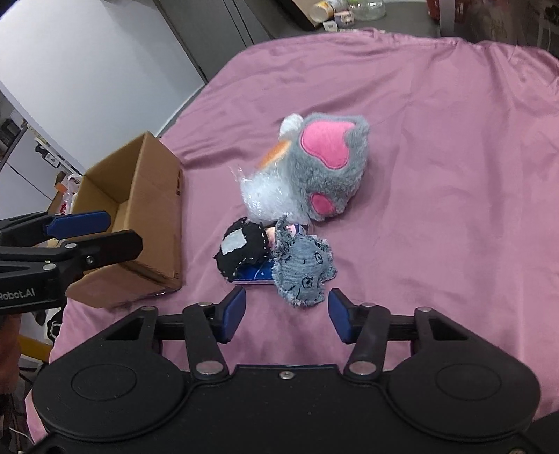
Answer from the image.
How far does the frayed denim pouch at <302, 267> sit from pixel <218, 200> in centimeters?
17.3 centimetres.
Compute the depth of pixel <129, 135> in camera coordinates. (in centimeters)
119.0 centimetres.
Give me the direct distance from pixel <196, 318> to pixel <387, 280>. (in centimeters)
16.2 centimetres.
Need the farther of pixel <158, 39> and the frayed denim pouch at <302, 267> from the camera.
Pixel <158, 39>.
